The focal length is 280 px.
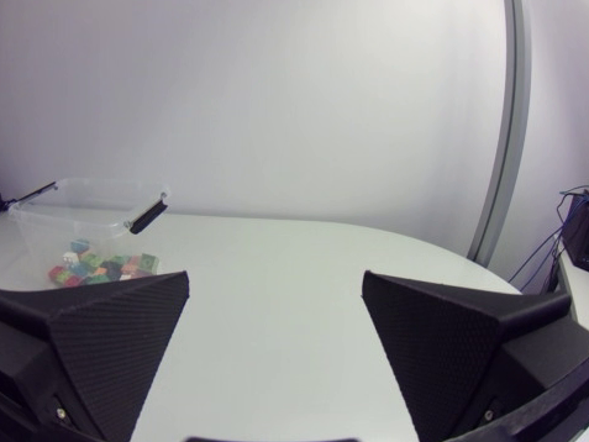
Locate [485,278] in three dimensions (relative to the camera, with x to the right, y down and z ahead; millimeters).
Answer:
(463, 143, 555)

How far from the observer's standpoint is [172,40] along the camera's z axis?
57.0 centimetres

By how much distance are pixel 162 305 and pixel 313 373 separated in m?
0.32

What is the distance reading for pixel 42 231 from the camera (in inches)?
12.32

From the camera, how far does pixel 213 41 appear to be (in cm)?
58.4

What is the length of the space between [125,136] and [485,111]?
110.3cm

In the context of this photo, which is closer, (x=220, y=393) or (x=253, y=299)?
(x=220, y=393)

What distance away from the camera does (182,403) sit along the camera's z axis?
269mm

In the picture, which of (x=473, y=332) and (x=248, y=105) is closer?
(x=473, y=332)

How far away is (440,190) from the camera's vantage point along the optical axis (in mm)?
797

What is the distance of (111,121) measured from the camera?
646 mm

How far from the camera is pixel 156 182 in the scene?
28.83 inches

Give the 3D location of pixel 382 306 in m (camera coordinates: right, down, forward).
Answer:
(0.033, 0.032, 0.098)

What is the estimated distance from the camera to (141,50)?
569 millimetres

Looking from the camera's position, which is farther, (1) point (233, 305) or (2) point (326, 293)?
(2) point (326, 293)

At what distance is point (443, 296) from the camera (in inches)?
2.59

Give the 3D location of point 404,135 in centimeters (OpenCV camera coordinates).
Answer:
(31.1, -23.7, 72.1)

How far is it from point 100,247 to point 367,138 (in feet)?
2.19

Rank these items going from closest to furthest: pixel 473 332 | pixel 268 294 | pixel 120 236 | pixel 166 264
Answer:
pixel 473 332 → pixel 120 236 → pixel 268 294 → pixel 166 264

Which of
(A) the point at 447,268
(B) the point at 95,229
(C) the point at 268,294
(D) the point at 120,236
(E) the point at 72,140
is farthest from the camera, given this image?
(E) the point at 72,140

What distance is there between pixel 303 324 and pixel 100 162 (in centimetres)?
73.9

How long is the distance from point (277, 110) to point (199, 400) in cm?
64.6

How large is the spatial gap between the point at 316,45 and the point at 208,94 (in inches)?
12.11
